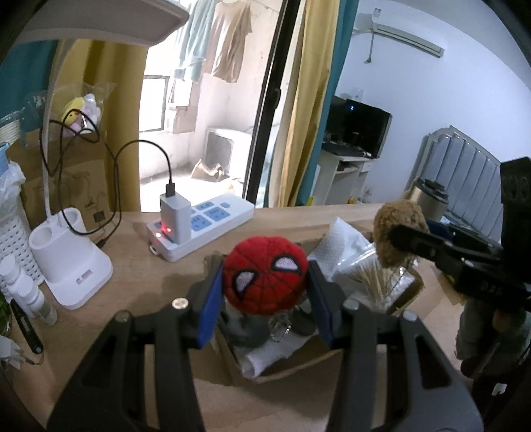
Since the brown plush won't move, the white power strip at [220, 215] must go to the right in the image to meet it.
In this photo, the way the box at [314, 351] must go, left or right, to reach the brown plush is right.
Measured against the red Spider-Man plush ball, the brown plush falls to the right in the image.
